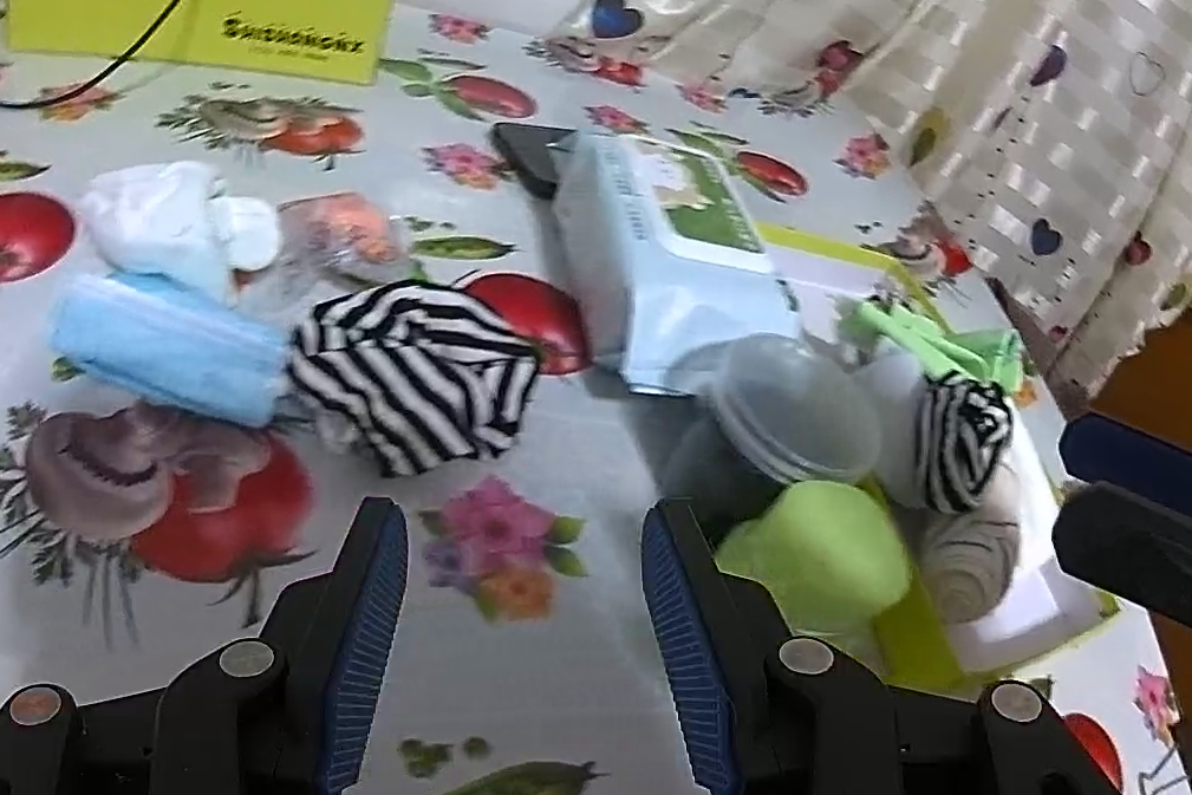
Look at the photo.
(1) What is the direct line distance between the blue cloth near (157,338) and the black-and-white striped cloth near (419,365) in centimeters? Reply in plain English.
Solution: The distance from the blue cloth near (157,338) to the black-and-white striped cloth near (419,365) is 9 centimetres.
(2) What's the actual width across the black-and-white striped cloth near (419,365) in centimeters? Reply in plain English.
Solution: Measured across, the black-and-white striped cloth near (419,365) comes to 8 centimetres.
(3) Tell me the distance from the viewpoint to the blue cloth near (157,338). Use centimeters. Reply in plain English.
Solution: The blue cloth near (157,338) lies at roughly 22 centimetres from the camera.
